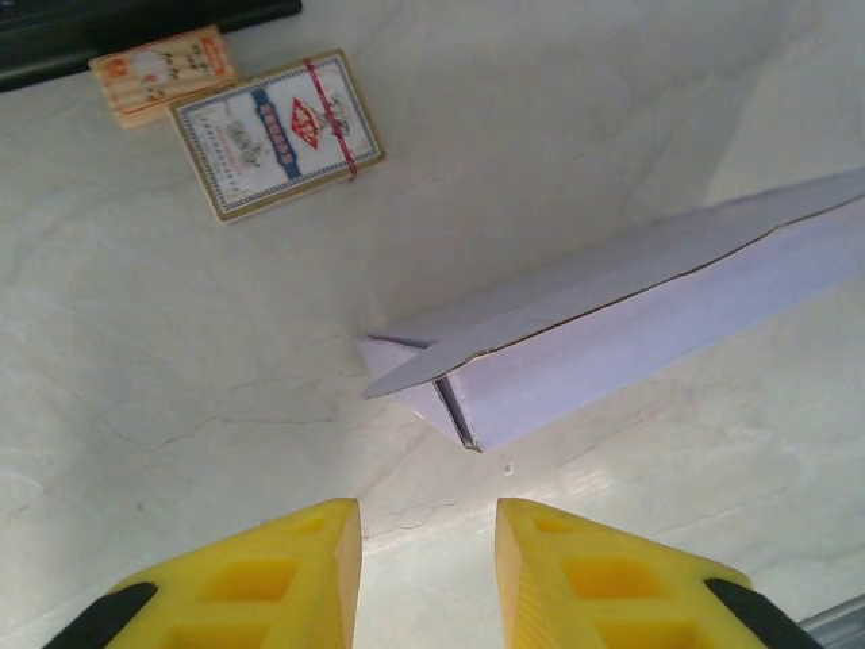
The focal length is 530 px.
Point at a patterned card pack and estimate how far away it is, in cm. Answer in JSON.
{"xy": [277, 131], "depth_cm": 25.4}
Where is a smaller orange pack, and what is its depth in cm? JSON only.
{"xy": [162, 75], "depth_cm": 24.5}
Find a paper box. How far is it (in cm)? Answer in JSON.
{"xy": [649, 318], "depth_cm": 16.3}
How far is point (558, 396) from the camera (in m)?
0.16
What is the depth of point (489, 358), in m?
0.14
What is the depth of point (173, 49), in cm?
24.6
